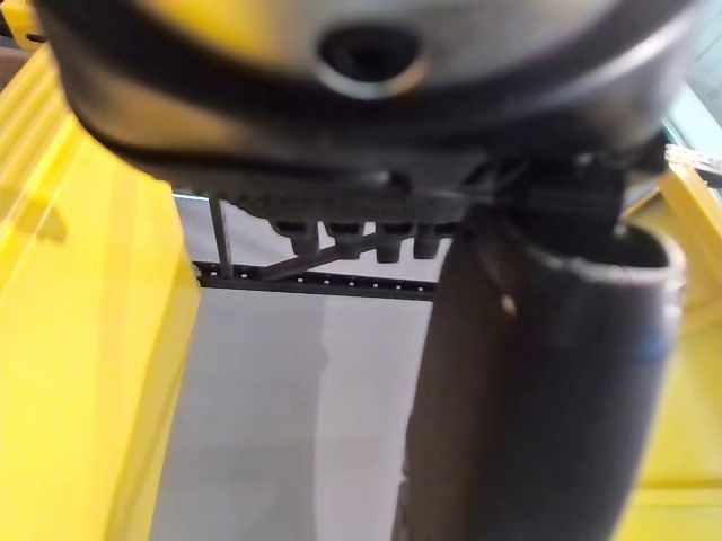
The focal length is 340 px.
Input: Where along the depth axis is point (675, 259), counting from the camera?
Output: 2.0 in
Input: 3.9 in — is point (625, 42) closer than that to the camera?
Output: Yep
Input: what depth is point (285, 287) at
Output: 25.3 in
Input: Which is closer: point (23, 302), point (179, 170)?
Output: Point (179, 170)
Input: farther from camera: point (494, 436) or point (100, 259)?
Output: Point (100, 259)
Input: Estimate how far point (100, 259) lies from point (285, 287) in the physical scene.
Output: 13.8 in
